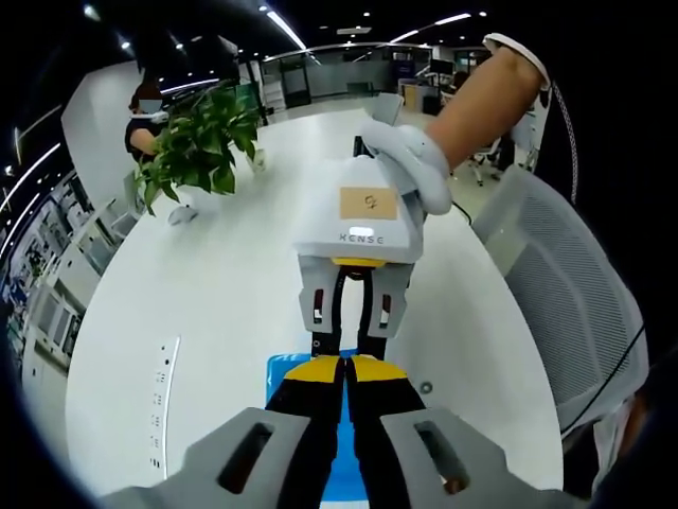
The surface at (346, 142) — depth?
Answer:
The surface at (346, 142) sits 0.829 meters from the camera.
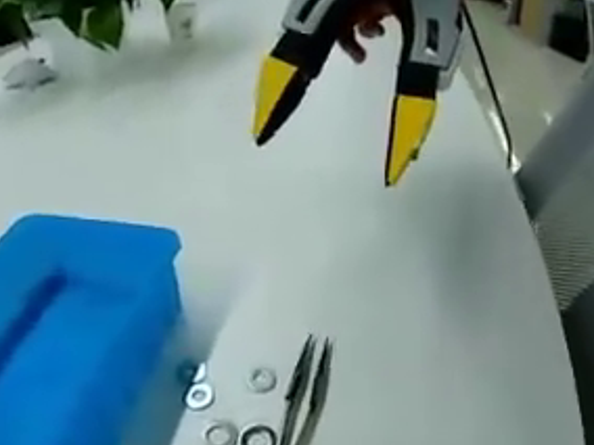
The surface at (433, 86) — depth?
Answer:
The surface at (433, 86) sits 0.216 meters from the camera.
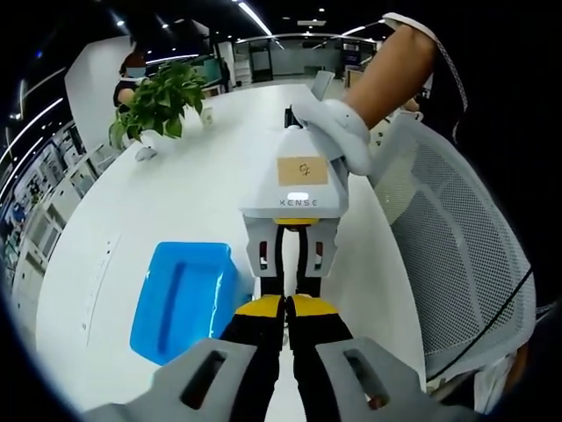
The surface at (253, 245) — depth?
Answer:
The surface at (253, 245) sits 0.160 meters from the camera.
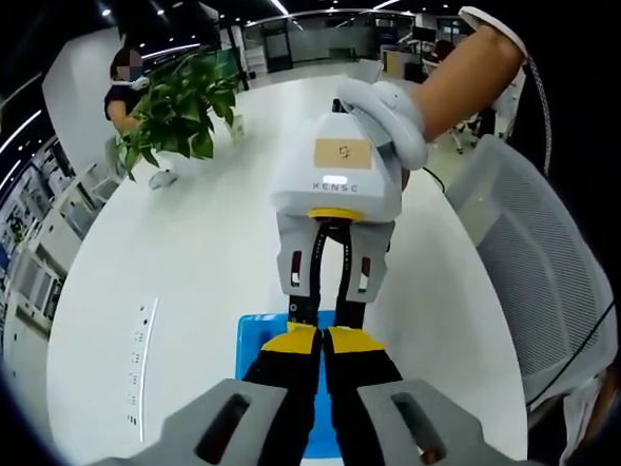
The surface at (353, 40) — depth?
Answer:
The surface at (353, 40) sits 4.366 meters from the camera.
